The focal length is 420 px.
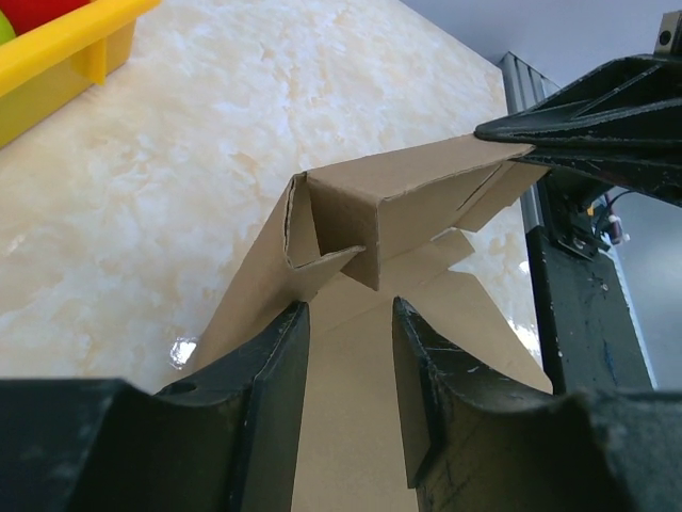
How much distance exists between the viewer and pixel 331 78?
0.40 metres

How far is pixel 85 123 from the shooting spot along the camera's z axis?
25.1 cm

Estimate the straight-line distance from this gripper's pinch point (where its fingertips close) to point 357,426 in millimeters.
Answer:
116

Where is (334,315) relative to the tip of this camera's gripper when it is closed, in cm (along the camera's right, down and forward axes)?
(-0.9, 1.8, 11.6)

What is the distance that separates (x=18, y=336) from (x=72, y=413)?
0.20 m

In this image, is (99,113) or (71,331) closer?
(71,331)

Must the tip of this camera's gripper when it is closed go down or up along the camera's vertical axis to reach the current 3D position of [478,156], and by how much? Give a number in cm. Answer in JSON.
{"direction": "up", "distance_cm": 5.9}

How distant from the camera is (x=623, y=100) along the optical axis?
18.2 centimetres

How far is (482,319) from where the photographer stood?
0.33 m

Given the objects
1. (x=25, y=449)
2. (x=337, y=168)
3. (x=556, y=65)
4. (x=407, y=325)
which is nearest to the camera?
(x=25, y=449)

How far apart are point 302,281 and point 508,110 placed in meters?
0.57

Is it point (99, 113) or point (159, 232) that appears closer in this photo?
point (159, 232)

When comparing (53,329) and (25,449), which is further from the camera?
(53,329)

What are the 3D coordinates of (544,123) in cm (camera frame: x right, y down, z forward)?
(8.8, -5.9, 18.3)

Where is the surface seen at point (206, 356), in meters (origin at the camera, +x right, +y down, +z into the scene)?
(-0.064, 0.045, 0.188)

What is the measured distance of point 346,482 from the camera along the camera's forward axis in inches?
8.55

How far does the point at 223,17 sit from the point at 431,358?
0.39m

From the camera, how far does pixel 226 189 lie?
0.28m

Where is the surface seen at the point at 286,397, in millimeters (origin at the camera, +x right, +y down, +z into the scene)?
(-14, 34, 99)

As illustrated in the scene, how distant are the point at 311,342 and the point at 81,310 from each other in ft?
0.40

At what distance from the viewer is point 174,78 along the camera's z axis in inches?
11.99

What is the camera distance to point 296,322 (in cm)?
12.0

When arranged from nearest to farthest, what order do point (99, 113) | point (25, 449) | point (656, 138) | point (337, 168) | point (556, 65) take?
point (25, 449) → point (337, 168) → point (656, 138) → point (99, 113) → point (556, 65)

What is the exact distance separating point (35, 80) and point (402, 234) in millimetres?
218

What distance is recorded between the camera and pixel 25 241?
0.663 feet

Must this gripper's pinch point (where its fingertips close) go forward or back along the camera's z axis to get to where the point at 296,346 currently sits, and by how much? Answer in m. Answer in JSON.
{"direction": "back", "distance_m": 0.032}

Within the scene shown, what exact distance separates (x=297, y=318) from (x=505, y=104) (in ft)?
1.84
